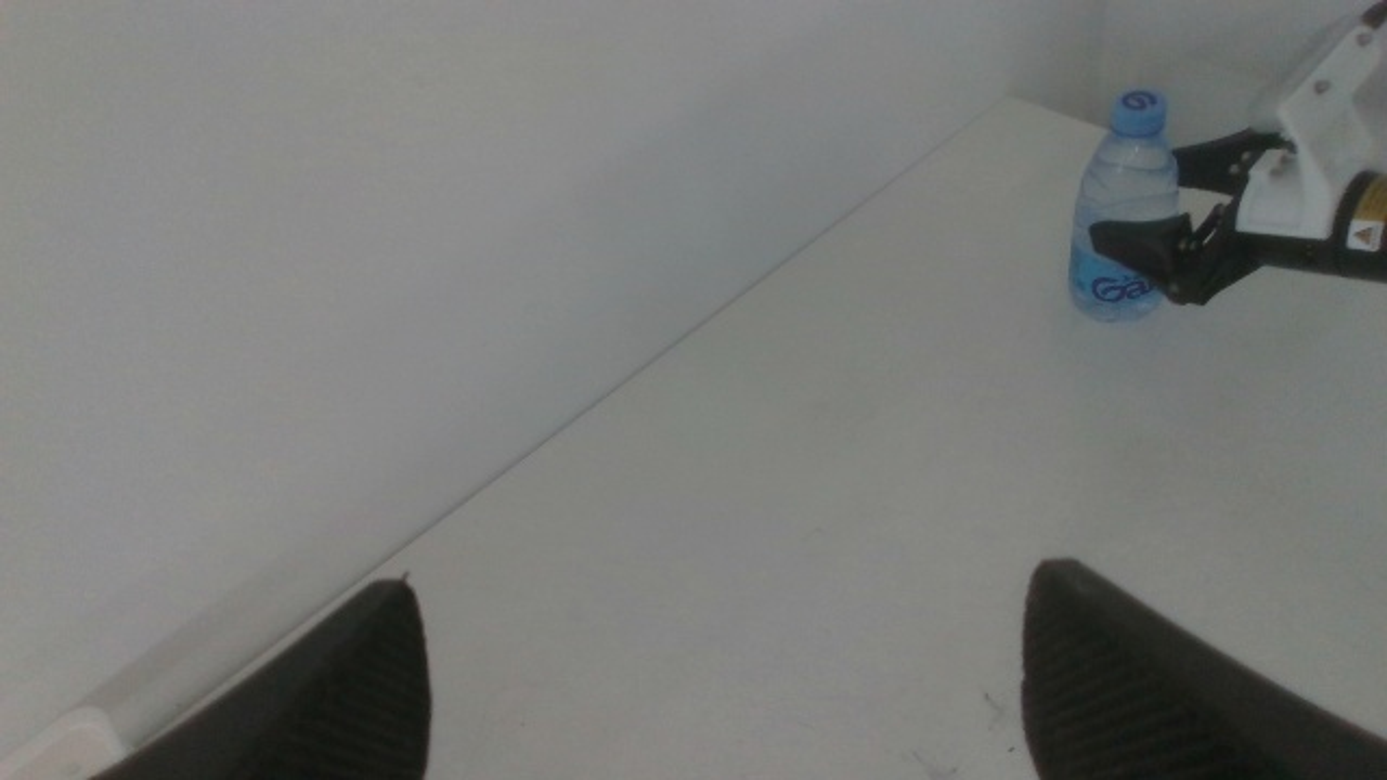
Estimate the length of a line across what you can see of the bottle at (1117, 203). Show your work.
Actual size: about 6.0 cm
Opposite edges: (1077, 197), (1175, 213)
Size in pixels = sqrt((1175 - 1077)^2 + (213 - 197)^2) = 99 px
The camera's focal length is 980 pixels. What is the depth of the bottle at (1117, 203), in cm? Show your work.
Depth = focal length * actual size / size in pixels = 980 * 6.0 / 99 = 59.4 cm
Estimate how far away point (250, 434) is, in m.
0.59
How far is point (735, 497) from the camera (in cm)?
67.4
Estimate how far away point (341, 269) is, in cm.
56.9
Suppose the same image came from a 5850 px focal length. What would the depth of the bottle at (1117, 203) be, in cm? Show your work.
Depth = focal length * actual size / size in pixels = 5850 * 6.0 / 99 = 354.5 cm
